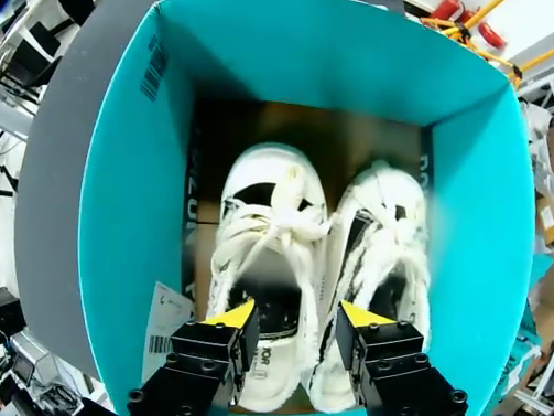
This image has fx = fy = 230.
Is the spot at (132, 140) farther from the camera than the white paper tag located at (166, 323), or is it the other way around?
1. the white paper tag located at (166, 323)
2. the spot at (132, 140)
1.

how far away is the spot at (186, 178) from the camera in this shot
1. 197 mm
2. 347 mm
1.

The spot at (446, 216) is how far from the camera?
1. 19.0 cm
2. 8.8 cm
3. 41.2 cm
1.

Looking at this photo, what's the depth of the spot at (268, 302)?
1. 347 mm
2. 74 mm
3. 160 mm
3.

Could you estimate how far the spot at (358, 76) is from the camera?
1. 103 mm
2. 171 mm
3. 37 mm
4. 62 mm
2.

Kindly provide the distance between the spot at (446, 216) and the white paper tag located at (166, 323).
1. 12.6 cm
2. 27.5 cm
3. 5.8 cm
2.

